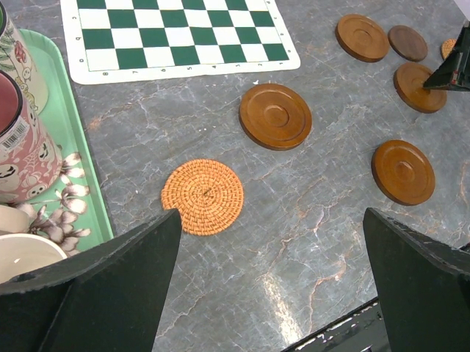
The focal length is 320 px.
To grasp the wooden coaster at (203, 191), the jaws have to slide left.
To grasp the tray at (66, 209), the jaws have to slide left.
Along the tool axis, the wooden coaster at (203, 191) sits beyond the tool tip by 15.6cm.
